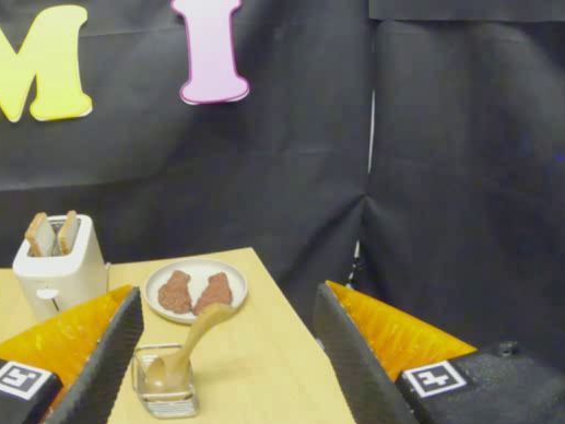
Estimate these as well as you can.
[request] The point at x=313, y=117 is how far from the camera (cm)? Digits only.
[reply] 93.2
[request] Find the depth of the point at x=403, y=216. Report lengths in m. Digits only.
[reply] 0.974
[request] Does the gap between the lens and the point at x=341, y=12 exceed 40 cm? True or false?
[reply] true
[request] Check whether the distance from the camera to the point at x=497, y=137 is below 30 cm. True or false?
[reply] false
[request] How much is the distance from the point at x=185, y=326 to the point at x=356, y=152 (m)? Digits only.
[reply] 0.729
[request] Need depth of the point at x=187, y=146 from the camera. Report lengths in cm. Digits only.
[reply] 83.3
